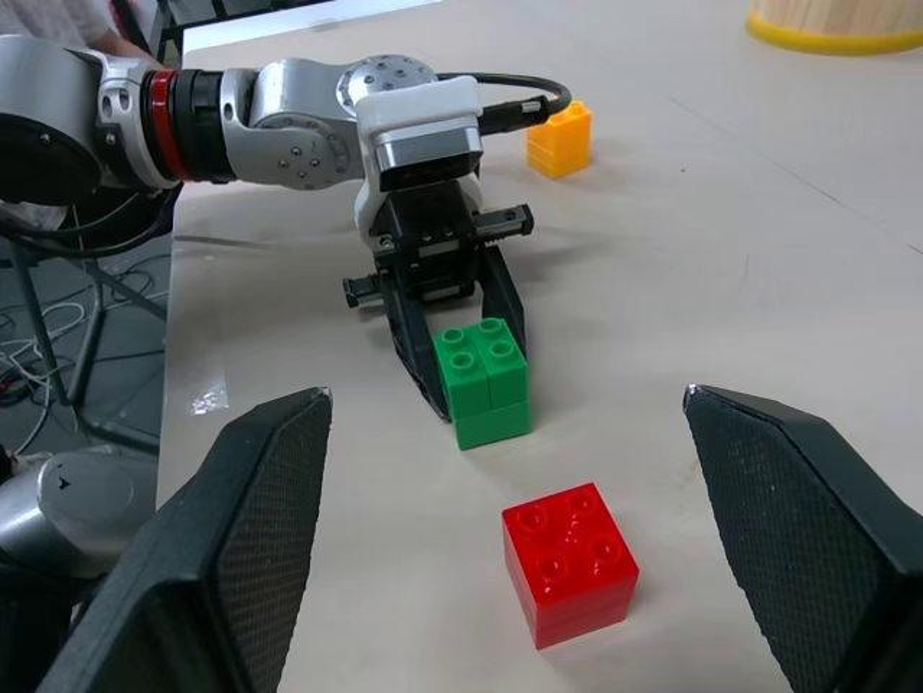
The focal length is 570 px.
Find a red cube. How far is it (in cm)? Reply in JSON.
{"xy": [571, 566], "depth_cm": 16.4}
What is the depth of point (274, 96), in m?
0.278
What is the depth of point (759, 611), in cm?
7.9
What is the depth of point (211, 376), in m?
0.297
